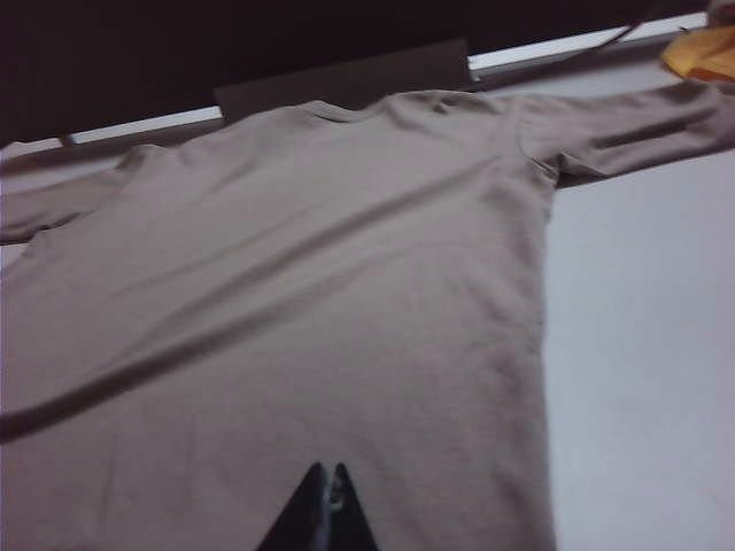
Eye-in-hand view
How much further away from here is point (201, 22) than point (17, 309), in millimetres? -> 255 millimeters.
What's the camera depth reading for point (193, 157), in millimetres? -> 681 millimeters.
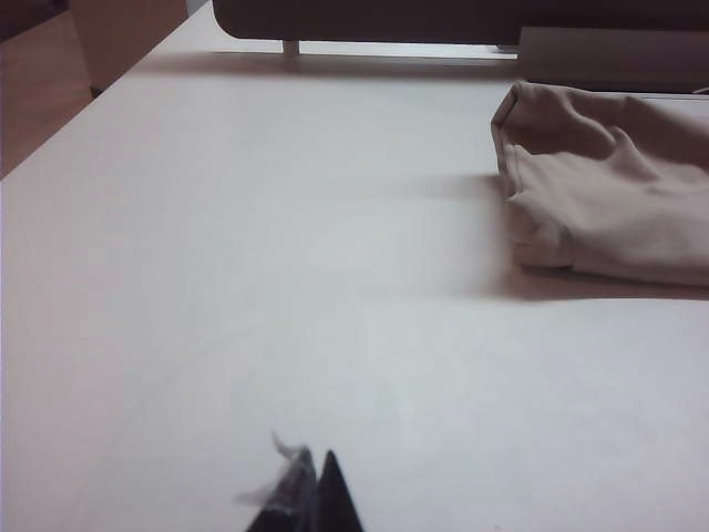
How much further away from here is point (116, 98) than point (523, 109), in millimetres? -> 182 millimeters.
What's the camera depth reading for point (351, 95), in millimetres? -> 603 millimeters.
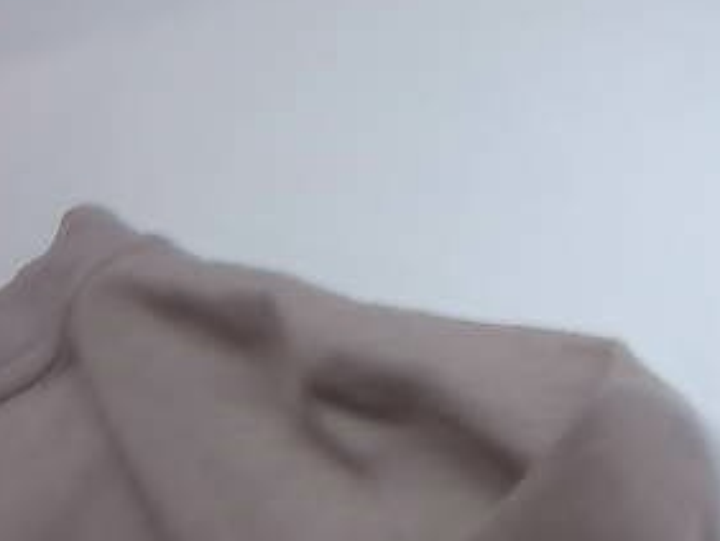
How much further away from here is point (174, 146) than point (565, 514), in millimetres? -> 129 millimeters.
What's the camera depth reading for point (583, 162), in millimetres? -> 232 millimeters.
